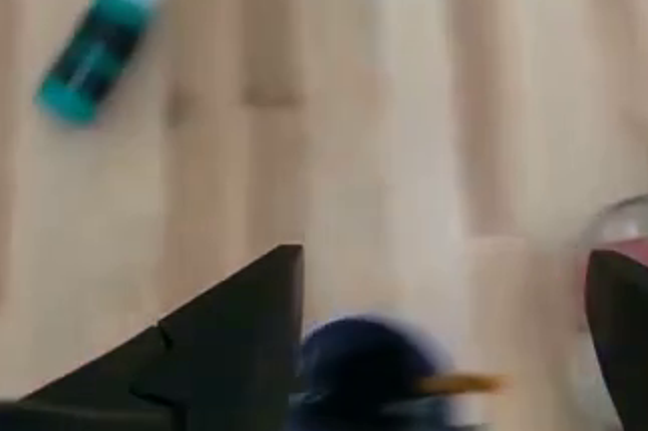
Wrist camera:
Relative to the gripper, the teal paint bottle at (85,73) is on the left.
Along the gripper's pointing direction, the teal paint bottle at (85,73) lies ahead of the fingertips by 26 centimetres.
